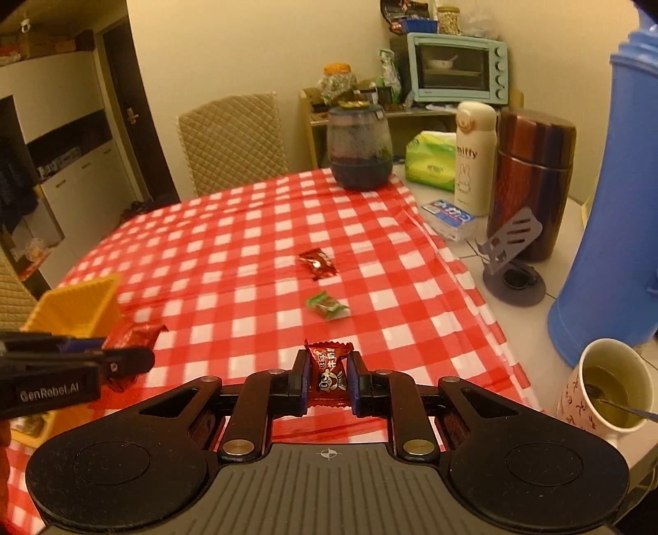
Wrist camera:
Q1. How far does the point at column 324, row 77 lie from the point of view of this shot in inches? Reply in plain English.
A1. Its depth is about 42.5 in.

Q2. what depth is the point at column 273, row 319 at
Use inches. Reply in plain English.
A2. Depth: 13.9 in.

Q3. Is the point at column 471, row 322 nearer the camera than the point at column 262, row 387 is? Reply YES or NO.
A3. NO

Q4. How far from the camera would you say the point at column 287, row 116 is in inches? Reply in plain English.
A4. 50.1 in from the camera.

Q5. For the point at column 110, row 133 and the point at column 297, row 271, whose distance to the camera is larger? Reply in plain English.
A5. That's the point at column 110, row 133.

Q6. How long would a straight line from the point at column 324, row 77 to the point at column 287, row 116 be in inches? Reply in plain English.
A6. About 10.7 in apart.

Q7. Report the point-to-point distance between the point at column 110, row 133 and the point at column 297, row 271. Use inches. Reply in plain English.
A7. roughly 130.1 in

